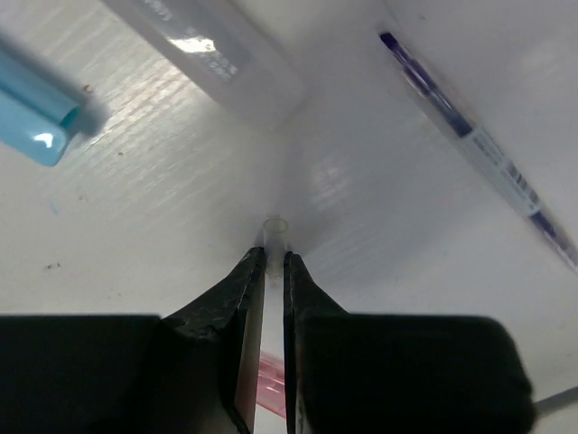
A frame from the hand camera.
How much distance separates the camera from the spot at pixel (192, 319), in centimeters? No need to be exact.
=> About 8 cm
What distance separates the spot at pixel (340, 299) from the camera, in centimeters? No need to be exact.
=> About 17 cm
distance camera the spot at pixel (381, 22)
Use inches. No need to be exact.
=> About 4 in
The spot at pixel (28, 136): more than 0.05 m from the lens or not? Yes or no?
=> Yes
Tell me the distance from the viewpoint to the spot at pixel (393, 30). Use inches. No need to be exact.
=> About 4 in
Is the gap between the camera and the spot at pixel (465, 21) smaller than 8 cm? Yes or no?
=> No
